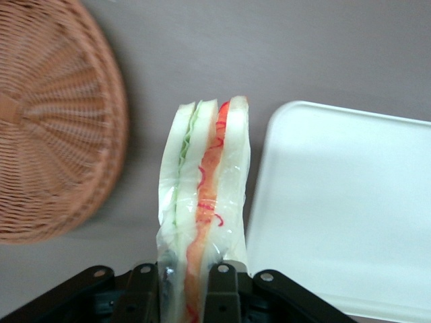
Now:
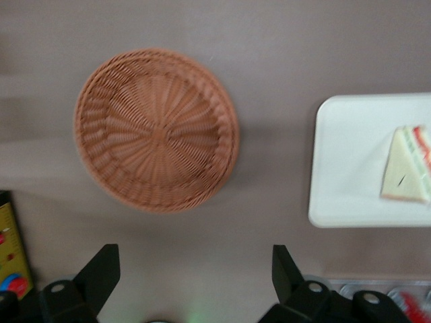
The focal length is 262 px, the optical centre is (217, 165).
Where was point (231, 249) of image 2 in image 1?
hidden
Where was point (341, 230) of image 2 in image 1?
hidden
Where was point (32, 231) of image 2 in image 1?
out of view
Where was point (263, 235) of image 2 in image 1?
hidden
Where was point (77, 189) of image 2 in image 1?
out of view
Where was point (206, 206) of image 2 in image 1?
[80, 238]
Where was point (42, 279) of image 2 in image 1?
out of view
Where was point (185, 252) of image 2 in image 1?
hidden
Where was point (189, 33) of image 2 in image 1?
out of view
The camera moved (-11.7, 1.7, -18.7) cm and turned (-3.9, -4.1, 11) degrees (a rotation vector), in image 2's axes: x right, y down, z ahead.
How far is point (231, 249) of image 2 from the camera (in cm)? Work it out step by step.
Same point in image 1: hidden, so can't triangulate
Estimated depth: about 58.9 cm
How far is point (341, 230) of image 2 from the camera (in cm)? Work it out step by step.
Same point in image 1: hidden, so can't triangulate
Estimated depth: about 56.1 cm
